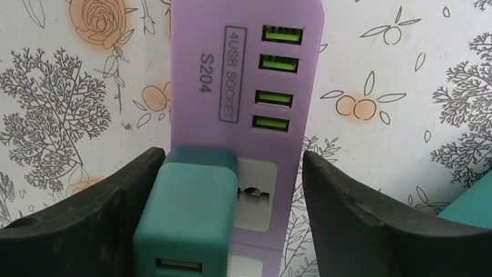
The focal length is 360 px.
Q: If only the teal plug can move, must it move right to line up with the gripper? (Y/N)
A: Y.
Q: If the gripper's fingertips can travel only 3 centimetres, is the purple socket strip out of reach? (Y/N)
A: Y.
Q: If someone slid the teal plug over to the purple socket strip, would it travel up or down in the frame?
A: Up.
